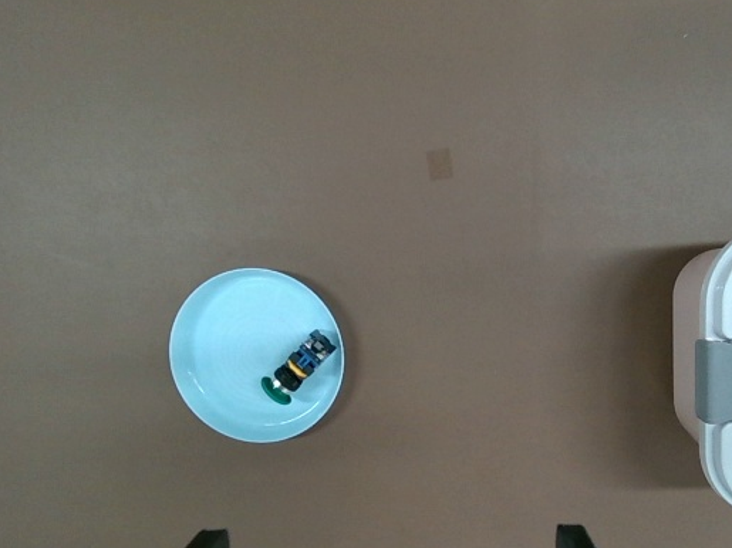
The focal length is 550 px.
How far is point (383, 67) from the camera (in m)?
0.539
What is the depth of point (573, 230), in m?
0.554
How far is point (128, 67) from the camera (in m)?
0.550
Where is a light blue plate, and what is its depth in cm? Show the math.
Pixel: (248, 318)
Opposite edges: (169, 355), (343, 355)
Apparent span = 343 - 169 = 174 px
True span ≈ 18.4 cm
Depth = focal length · true span / apparent span = 550 · 18.4 / 174 = 58.2 cm
